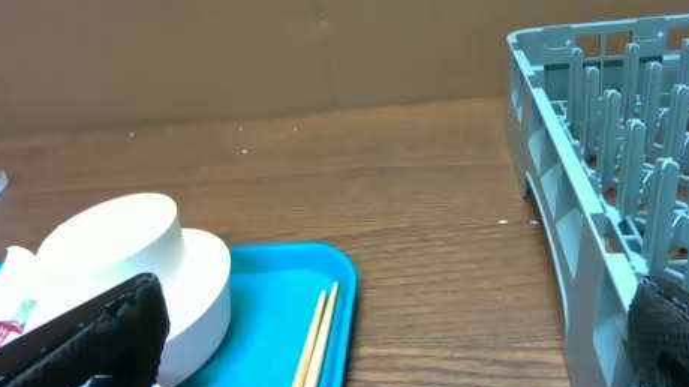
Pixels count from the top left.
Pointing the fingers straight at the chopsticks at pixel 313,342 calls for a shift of 5.4 cm to the left and 18.8 cm down.
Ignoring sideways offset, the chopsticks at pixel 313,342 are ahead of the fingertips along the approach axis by 15.3 cm.
